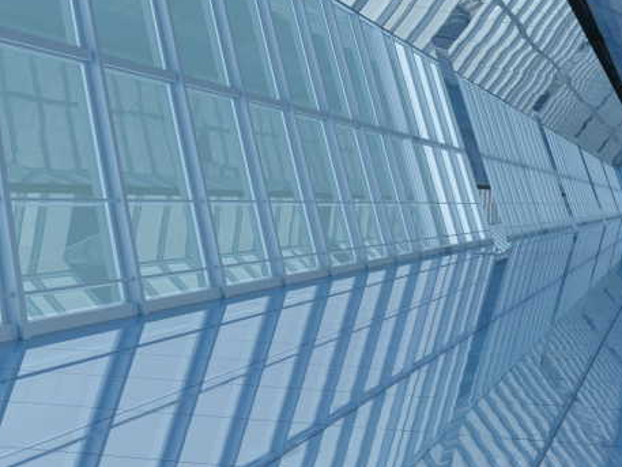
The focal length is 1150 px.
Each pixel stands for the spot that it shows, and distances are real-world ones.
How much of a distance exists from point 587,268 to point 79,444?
15196 mm

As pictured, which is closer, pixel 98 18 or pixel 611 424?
pixel 611 424

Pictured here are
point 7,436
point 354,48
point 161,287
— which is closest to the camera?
point 7,436

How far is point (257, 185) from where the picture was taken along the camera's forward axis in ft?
48.6

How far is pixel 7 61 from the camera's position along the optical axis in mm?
38821

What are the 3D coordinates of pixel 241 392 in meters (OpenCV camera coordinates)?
(-0.36, 0.78, 6.82)

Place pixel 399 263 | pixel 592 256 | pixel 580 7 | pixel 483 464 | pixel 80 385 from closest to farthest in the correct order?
pixel 483 464 → pixel 80 385 → pixel 580 7 → pixel 399 263 → pixel 592 256

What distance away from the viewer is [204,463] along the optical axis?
510cm

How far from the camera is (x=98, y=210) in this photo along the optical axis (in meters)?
34.8

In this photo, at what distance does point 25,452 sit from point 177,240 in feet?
90.0

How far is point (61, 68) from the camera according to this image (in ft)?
122

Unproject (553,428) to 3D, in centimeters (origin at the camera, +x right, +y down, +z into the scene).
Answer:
(113, 84, 596)

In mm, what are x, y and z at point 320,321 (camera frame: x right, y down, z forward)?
(85, 679, 10564)

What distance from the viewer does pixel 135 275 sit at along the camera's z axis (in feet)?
35.7

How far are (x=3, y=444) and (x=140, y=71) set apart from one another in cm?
708

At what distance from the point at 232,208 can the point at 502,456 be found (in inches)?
1045

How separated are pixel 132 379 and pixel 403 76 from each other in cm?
1839

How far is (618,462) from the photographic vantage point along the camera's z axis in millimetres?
5252

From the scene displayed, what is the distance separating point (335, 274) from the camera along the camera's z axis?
16.9 m

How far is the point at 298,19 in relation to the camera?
18802 millimetres

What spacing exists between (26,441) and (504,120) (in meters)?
37.4

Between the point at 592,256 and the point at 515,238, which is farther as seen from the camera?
the point at 515,238

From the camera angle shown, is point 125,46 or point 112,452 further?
point 125,46
